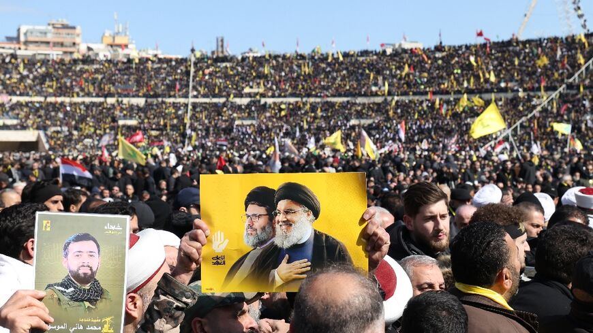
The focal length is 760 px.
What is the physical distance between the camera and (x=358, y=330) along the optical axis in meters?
2.29

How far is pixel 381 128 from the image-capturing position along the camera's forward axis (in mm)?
54625

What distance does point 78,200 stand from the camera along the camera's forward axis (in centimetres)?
809

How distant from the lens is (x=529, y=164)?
18.1m

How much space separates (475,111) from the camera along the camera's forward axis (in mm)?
51969

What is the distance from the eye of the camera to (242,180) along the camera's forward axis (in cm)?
304

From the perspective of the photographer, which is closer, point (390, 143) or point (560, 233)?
point (560, 233)

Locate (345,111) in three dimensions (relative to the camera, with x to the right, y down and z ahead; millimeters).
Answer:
(3908, -4428, 60781)

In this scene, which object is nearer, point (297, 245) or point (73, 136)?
point (297, 245)

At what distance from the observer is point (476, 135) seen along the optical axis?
20.6m

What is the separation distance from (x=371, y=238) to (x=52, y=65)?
74.6 metres

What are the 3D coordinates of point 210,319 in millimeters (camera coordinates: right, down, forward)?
(-359, 643, 3180)

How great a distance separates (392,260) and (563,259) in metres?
0.98

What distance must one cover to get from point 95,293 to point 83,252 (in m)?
0.16

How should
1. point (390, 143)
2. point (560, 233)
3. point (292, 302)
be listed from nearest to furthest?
point (292, 302) → point (560, 233) → point (390, 143)

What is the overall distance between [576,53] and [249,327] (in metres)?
57.1

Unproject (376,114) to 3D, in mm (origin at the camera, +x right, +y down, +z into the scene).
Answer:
(6304, -4131, 59656)

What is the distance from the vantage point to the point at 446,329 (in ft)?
9.77

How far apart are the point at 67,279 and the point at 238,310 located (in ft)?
2.44

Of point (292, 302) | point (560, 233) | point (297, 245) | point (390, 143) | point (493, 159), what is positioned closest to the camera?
point (297, 245)

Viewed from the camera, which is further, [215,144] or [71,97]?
[71,97]

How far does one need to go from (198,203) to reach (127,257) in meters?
5.21

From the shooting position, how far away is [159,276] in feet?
10.7
